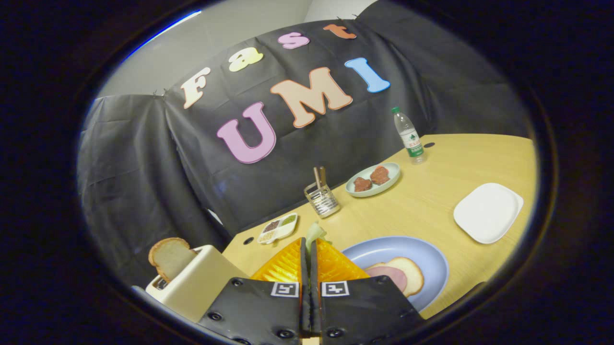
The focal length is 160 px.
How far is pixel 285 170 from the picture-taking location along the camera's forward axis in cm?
80.3

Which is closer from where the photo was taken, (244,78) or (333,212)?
(333,212)

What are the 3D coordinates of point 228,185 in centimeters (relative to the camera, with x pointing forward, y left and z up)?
(79.3, 46.1, -4.4)

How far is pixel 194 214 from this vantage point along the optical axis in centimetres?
66.1

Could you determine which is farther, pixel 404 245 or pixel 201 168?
pixel 201 168

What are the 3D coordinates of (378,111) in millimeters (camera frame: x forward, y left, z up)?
(760, -383, 437)

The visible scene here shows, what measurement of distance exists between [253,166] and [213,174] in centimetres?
26.1

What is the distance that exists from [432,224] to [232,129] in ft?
3.080

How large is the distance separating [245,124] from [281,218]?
58.6cm

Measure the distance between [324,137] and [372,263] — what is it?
0.703m

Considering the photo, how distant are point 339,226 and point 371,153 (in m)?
0.576

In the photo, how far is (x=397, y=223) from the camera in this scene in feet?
0.930

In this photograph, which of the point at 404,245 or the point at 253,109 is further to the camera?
the point at 253,109

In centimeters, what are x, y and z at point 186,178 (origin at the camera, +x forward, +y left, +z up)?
(71.4, 73.5, 0.6)

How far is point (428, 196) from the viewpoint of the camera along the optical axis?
0.970ft

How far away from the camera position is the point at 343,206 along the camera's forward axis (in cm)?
48.9

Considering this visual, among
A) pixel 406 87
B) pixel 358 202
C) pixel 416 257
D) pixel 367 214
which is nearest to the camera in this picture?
pixel 416 257

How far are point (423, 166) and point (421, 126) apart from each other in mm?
538

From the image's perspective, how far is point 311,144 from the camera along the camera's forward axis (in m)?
0.786

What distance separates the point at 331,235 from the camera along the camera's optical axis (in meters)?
0.370

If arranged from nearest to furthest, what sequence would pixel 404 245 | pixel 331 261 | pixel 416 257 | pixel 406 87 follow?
pixel 331 261, pixel 416 257, pixel 404 245, pixel 406 87

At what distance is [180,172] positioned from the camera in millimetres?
678

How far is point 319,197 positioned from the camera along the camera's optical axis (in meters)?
0.492
